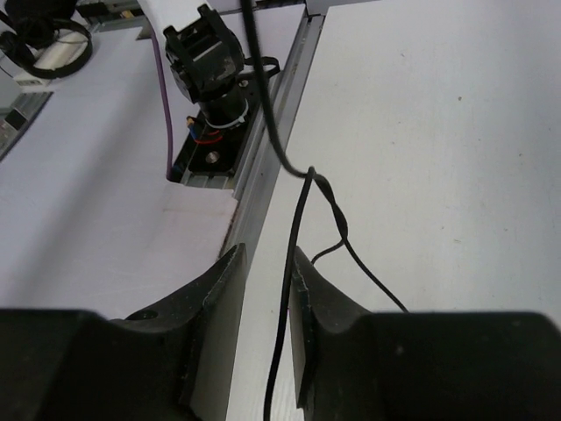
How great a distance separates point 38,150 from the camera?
0.612m

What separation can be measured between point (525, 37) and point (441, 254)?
34.3 cm

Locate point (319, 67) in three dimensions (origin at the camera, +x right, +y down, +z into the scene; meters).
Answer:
(0.060, -0.229, 0.526)

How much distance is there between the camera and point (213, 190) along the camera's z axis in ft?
1.459

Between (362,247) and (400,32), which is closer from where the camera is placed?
(362,247)

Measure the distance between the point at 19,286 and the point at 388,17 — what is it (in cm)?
67.1

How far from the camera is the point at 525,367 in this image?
0.105 ft

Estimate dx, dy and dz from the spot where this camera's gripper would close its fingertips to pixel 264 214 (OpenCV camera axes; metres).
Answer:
(-0.013, -0.018, 0.258)

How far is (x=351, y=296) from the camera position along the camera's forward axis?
327 mm

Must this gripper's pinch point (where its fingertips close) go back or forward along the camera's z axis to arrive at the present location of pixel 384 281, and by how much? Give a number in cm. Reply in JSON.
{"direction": "forward", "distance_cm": 17.8}

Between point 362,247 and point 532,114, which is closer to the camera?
point 362,247

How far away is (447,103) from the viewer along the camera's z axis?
424mm

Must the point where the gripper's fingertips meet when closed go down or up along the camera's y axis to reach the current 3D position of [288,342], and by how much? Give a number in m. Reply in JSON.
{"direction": "down", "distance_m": 0.102}

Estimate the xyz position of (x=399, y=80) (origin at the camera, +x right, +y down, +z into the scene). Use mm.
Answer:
(162, -185, 466)

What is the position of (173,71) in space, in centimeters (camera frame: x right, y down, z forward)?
(-12.5, -16.8, 39.9)

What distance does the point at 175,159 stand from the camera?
0.497m

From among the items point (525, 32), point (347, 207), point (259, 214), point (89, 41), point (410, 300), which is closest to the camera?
point (410, 300)

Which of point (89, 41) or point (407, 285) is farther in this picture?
point (89, 41)

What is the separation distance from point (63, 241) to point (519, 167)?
56.7 cm

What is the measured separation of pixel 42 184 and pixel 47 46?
15.84 inches

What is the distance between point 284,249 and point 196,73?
0.725 feet

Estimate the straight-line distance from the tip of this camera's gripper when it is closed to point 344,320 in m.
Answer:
0.079

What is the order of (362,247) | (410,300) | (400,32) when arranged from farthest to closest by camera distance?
(400,32) → (362,247) → (410,300)

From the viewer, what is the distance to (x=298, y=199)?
0.387 meters

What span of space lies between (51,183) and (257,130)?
1.151 ft

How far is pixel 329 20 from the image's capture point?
589 mm

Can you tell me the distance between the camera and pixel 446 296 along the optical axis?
0.306m
